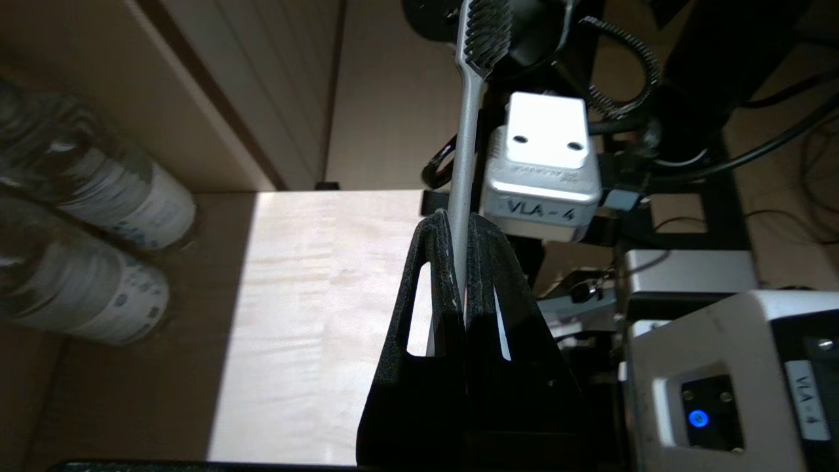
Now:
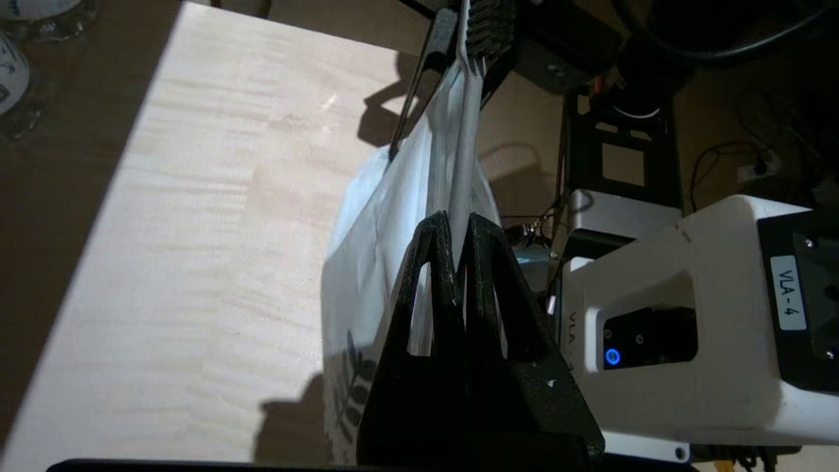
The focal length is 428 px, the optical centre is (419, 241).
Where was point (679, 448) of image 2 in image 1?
out of view
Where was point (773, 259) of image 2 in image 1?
[789, 364]
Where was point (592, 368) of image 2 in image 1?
[668, 441]
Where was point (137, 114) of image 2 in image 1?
[237, 294]
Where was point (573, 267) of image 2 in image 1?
[636, 333]
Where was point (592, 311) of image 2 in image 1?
[659, 381]
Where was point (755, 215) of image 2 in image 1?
[766, 315]
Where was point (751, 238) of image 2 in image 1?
[767, 340]
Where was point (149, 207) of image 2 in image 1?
[254, 368]
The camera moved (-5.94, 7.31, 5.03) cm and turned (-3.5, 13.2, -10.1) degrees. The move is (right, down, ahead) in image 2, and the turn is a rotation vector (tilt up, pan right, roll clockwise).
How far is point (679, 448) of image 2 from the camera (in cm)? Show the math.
Match in image 1: out of view, so can't triangulate
Depth ≈ 42.2 cm
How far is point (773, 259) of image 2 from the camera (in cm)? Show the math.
Match in image 1: (789, 364)
Lens distortion: small
Without the rotation = (789, 364) rotated by (3.5, -13.2, 10.1) degrees = (620, 366)
Disparity in x = 620 − 773 = -153 px
Pixels from centre = 620 − 419 = 201 px
Depth = (focal length × move right − pixels from centre × move ahead) / disparity = (428 × (-5.94) − 201 × 5.03) / (-153) = (-2542.32 − 1011.03) / (-153) = -3553.35 / (-153) = 23.2 cm
